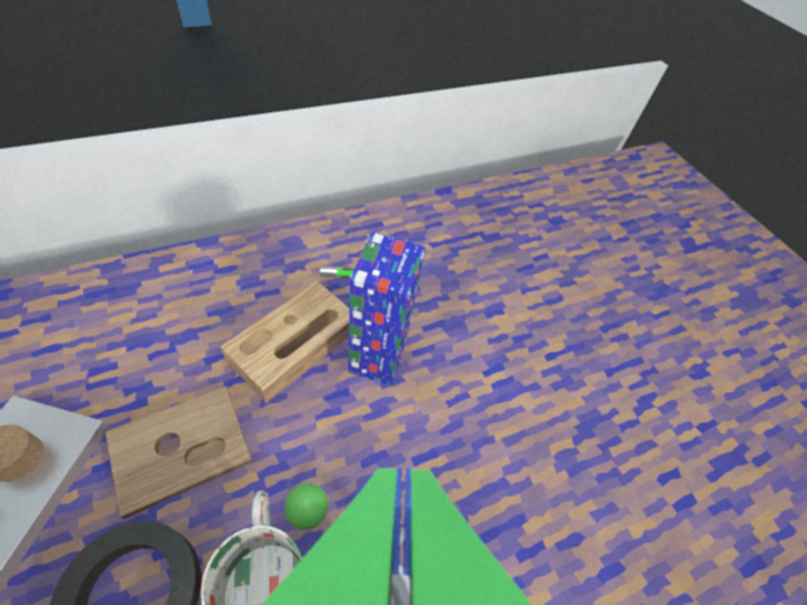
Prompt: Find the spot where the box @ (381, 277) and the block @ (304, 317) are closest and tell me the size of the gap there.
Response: Approximately 1.0 cm.

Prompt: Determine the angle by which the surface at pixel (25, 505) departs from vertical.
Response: Approximately 90°.

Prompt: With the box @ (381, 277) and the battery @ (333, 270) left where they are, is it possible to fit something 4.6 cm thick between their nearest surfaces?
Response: Yes.

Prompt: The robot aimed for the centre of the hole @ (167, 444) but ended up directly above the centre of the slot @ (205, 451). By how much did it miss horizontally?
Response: Approximately 4.1 cm.

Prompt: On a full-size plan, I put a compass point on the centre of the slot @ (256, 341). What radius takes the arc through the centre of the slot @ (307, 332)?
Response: Approximately 6.0 cm.

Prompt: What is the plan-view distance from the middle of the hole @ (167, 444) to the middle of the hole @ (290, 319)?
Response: Approximately 18.7 cm.

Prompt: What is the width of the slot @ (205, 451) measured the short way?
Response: Approximately 2.2 cm.

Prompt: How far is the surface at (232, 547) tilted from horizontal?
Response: Approximately 89°.

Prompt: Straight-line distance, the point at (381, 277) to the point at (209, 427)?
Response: Approximately 26.2 cm.

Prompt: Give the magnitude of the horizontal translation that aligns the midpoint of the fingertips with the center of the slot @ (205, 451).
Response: Approximately 21.7 cm.

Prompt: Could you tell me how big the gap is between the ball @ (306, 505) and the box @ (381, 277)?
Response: Approximately 14.2 cm.

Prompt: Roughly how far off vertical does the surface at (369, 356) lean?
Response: Approximately 0°.

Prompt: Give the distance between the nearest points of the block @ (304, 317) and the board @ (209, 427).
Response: Approximately 2.1 cm.

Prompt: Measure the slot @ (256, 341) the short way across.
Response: Approximately 2.2 cm.

